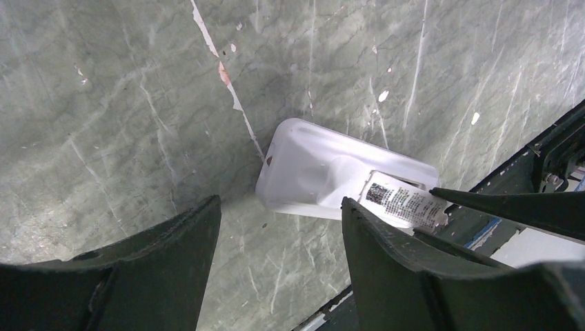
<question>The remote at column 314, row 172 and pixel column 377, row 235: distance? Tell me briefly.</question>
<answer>About 61 mm.</answer>
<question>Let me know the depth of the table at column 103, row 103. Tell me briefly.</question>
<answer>114 mm or so.</answer>
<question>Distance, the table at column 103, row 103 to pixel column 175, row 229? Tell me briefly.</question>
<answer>~59 mm</answer>
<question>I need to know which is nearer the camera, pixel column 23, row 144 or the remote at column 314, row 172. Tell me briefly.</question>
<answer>Pixel column 23, row 144.</answer>
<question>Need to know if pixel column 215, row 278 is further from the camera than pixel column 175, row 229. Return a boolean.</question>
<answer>true</answer>
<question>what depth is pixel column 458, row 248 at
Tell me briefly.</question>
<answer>Looks like 154 mm.</answer>
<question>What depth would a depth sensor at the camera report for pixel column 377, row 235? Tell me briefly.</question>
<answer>93 mm from the camera.</answer>
